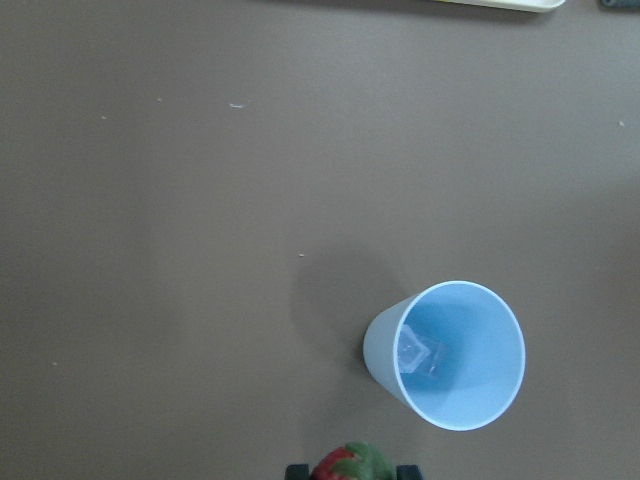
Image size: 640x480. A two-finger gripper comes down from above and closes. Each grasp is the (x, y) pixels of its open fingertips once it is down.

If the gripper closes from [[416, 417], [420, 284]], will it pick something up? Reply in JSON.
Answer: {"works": true}

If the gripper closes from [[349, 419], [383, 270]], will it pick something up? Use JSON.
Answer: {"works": false, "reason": "slips"}

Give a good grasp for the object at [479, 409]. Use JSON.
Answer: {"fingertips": [[407, 416], [414, 284]]}

